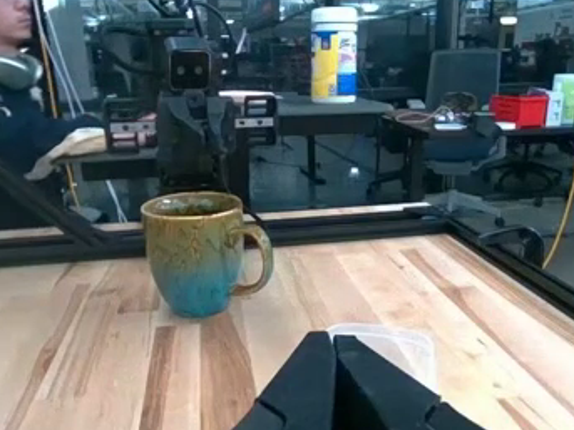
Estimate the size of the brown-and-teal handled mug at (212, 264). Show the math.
True size: about 12.6 cm
Edges: (194, 193), (224, 310)
Apparent size = sqrt((224 - 194)^2 + (310 - 193)^2) = 121 px
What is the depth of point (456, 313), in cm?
55.3
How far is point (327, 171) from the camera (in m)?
3.815
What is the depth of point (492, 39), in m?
3.617
